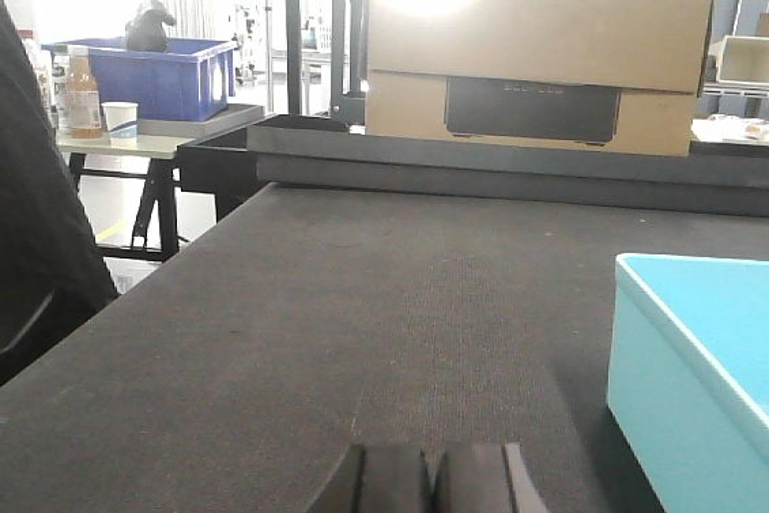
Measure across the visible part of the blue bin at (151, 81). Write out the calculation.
Physical size: about 13.8 cm
Opposite edges: (151, 52), (151, 119)
Size in pixels = 119 - 52 = 67 px
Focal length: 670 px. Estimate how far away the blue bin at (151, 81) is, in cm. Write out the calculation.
Depth = focal length * physical size / size in pixels = 670 * 13.8 / 67 = 138.0 cm
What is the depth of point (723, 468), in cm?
27.8
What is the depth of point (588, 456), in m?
0.40
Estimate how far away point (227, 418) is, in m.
0.41
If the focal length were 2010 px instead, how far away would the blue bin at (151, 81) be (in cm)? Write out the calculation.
Depth = focal length * physical size / size in pixels = 2010 * 13.8 / 67 = 414.0 cm
